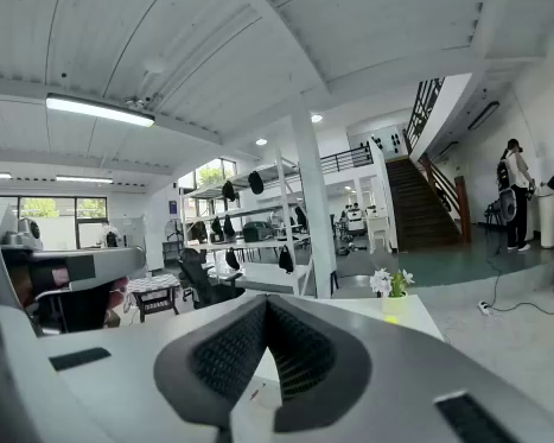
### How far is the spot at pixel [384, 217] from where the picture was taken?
11.2ft

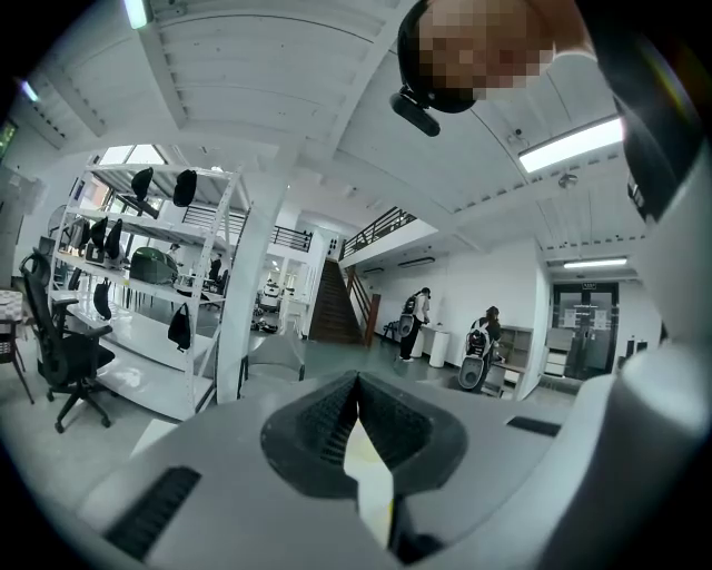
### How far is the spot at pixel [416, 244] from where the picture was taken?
10.4ft

